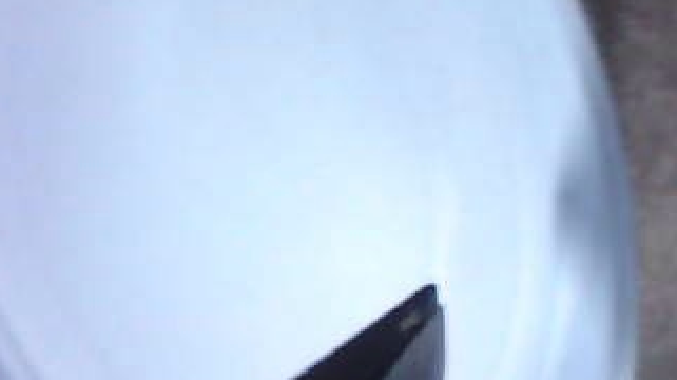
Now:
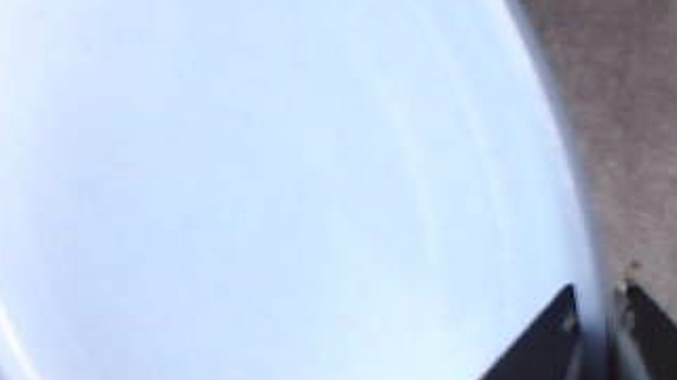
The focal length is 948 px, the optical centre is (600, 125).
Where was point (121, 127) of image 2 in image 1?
out of view
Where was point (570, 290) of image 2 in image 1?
on the gripper
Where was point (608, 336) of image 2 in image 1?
on the gripper
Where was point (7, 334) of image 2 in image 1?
out of view
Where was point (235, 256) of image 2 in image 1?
out of view
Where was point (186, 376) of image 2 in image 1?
out of view
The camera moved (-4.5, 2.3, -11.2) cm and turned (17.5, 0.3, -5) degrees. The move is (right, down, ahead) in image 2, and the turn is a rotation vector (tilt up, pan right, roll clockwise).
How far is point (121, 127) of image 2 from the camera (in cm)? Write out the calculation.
In image 1: out of view, so can't triangulate
Depth ≈ 18.6 cm
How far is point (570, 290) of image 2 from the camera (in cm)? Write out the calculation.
In image 1: it moves with the camera, so can't triangulate
Depth ≈ 12.5 cm
